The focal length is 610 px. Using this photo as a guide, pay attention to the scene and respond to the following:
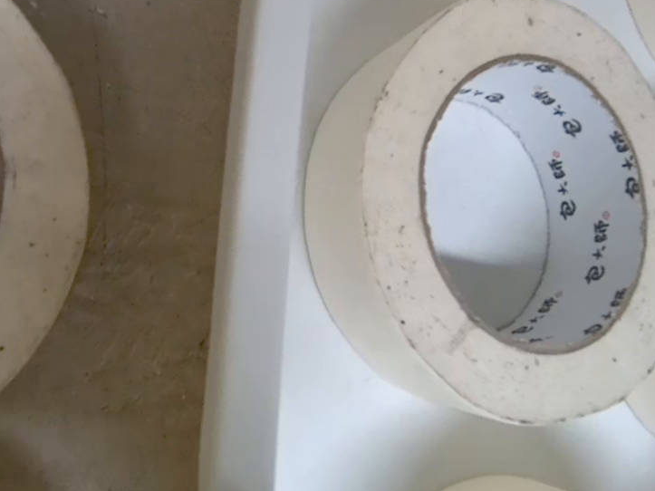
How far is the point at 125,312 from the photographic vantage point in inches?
6.59

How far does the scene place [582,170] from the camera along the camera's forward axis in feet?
0.608

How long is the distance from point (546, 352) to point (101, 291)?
0.381ft

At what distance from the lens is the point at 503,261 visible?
0.190 metres

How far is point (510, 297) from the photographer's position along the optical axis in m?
0.190

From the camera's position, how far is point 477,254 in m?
0.187

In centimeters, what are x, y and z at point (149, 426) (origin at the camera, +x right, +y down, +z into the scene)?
(-5.1, 4.7, 16.8)

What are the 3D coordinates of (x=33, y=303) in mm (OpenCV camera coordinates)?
(-64, 12, 125)

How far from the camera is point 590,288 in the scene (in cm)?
17.9

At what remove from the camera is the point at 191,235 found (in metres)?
0.178

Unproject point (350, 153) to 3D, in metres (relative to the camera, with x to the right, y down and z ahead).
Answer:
(0.004, -0.020, 0.143)

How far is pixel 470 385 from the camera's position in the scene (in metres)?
0.144

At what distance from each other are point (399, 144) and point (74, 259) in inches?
3.05

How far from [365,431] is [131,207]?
87 millimetres

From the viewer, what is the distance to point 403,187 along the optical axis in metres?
0.141
